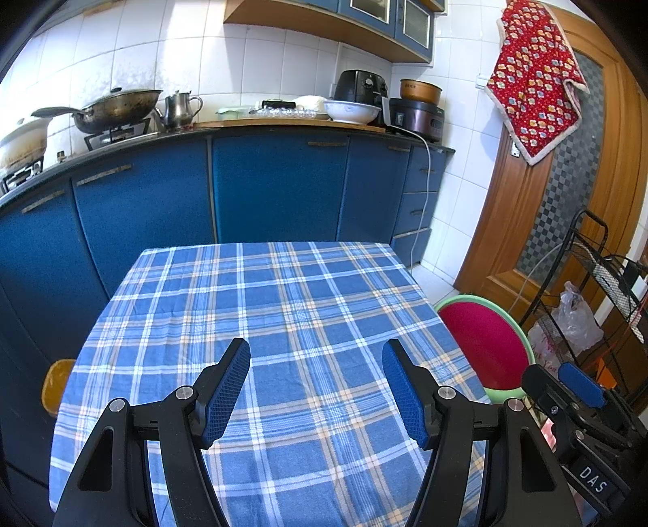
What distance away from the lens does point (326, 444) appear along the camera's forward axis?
0.21 metres

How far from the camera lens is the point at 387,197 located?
103.6cm

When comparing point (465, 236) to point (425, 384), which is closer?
point (425, 384)

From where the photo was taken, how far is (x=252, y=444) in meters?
0.20

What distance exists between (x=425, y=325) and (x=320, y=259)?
0.767ft

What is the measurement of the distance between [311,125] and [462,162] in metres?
0.96

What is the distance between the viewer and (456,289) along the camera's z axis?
1361 mm

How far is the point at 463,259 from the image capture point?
130.5cm

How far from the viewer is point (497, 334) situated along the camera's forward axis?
0.43 m

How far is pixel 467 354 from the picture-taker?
19.58 inches

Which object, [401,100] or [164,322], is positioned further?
[401,100]

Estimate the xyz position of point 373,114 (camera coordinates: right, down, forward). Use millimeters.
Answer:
(197, -580, 743)

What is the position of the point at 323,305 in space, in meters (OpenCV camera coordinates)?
(0.008, 0.042, 0.380)

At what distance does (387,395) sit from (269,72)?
50.53 inches

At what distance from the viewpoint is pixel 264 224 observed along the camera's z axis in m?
0.75

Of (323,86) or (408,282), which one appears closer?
(408,282)

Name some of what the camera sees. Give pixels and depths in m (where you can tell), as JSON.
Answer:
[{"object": "wooden door", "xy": [567, 194]}, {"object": "blue plaid cloth", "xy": [283, 307], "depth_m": 0.367}, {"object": "orange stool", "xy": [56, 384]}]

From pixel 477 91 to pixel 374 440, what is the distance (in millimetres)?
1522
